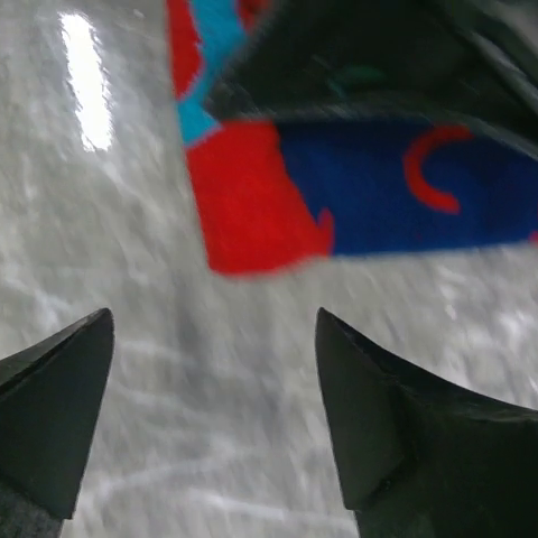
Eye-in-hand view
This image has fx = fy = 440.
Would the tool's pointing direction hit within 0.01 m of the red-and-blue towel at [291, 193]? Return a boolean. False
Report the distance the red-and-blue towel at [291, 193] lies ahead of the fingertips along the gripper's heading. 7.3 cm
